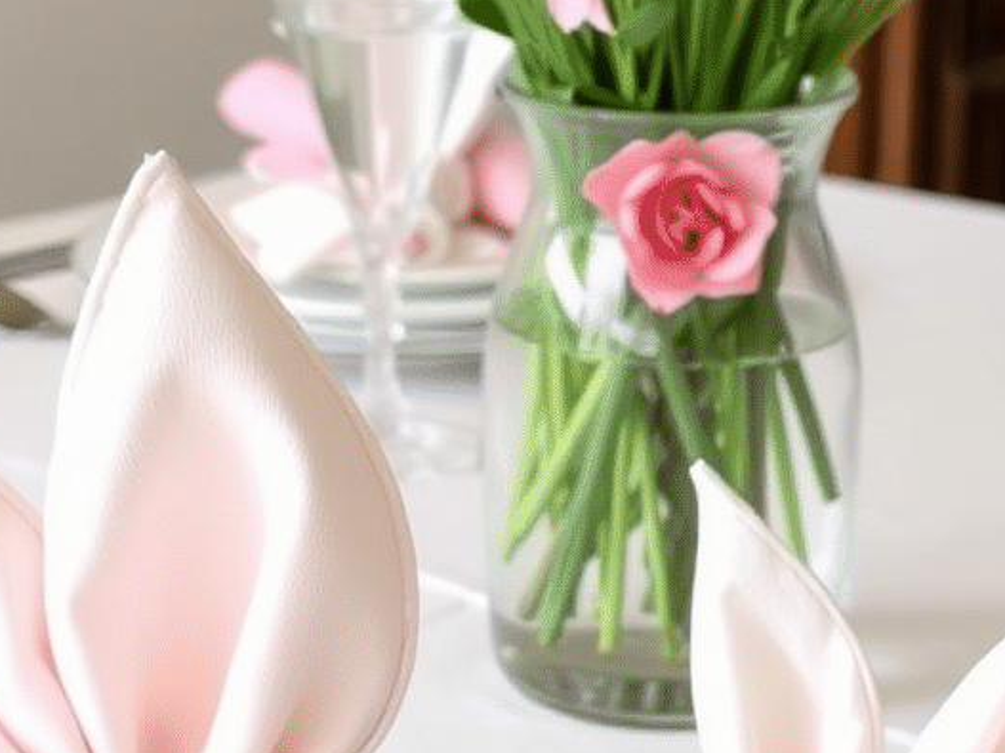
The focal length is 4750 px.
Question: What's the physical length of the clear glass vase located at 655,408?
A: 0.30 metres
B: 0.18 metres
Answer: B

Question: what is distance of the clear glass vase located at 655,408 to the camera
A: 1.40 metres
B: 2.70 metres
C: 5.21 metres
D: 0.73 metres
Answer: A

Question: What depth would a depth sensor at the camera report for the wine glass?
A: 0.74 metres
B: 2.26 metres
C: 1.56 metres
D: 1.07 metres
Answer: C

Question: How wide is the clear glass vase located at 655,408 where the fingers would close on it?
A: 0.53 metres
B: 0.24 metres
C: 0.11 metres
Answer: C

